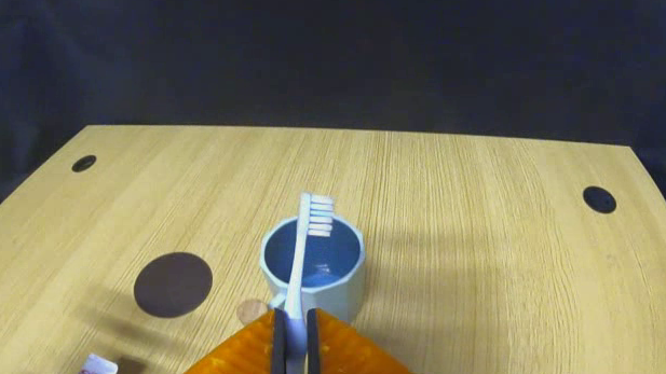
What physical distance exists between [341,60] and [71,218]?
0.486m

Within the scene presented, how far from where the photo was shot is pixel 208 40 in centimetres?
44.1

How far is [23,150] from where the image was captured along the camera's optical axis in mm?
598

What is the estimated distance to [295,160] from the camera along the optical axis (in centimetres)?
50.8

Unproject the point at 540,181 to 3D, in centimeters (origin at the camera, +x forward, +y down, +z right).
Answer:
(41.0, -0.9, 27.3)

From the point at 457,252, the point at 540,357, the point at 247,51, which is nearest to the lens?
the point at 540,357

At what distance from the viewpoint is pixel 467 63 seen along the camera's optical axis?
41.2cm

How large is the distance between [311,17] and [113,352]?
49.6 cm

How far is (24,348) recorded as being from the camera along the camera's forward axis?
0.870ft

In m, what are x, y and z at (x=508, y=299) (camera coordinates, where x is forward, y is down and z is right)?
(0.302, 0.121, 0.176)

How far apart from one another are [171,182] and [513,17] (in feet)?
1.749

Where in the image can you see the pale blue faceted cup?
(330, 291)

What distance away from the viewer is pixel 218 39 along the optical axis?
43.9 cm

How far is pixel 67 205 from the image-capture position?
46.9 cm

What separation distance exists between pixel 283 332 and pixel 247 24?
0.430m

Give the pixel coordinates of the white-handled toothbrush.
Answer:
[302,254]

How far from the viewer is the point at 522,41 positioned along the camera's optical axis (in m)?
0.364

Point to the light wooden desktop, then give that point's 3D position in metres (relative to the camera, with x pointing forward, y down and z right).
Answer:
(514, 308), at (0.293, 0.130, 0.179)

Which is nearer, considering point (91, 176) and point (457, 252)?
point (457, 252)

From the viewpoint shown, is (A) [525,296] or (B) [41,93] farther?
(B) [41,93]
